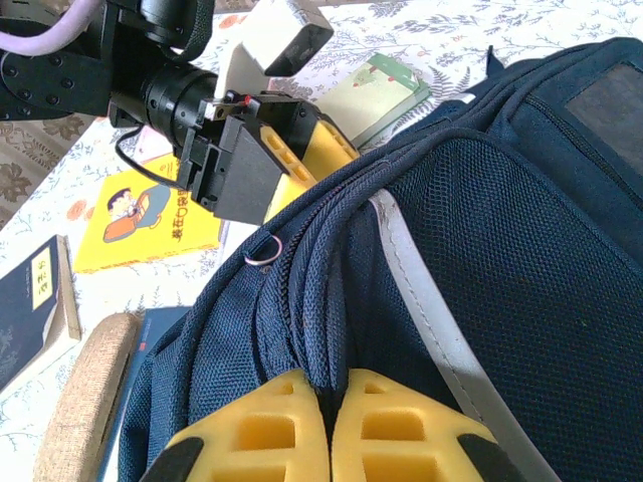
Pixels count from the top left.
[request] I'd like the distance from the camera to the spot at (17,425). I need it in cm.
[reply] Around 39.9 centimeters.
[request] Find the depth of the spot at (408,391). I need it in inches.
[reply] The camera is 3.0 inches from the spot at (408,391).
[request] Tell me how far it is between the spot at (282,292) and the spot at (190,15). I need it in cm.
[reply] Close to 23.8 centimeters.
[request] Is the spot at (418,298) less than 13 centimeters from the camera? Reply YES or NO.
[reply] YES.
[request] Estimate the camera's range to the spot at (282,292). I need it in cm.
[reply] 9.5 centimeters or so.
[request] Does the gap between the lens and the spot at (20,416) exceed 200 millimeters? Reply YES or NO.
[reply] YES.
